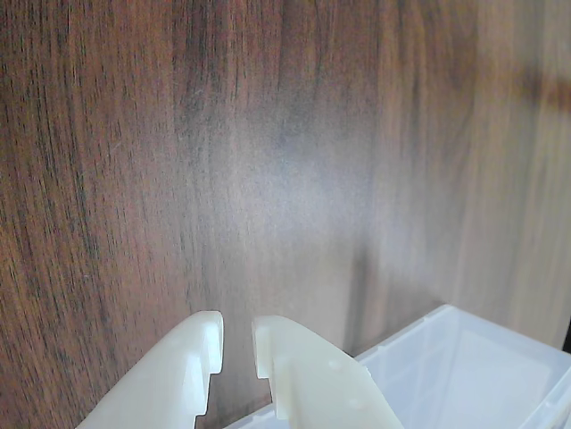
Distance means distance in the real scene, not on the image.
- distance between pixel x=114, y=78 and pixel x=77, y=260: 0.06 m.
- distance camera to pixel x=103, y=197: 0.17 m.
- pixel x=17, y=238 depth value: 0.15 m.
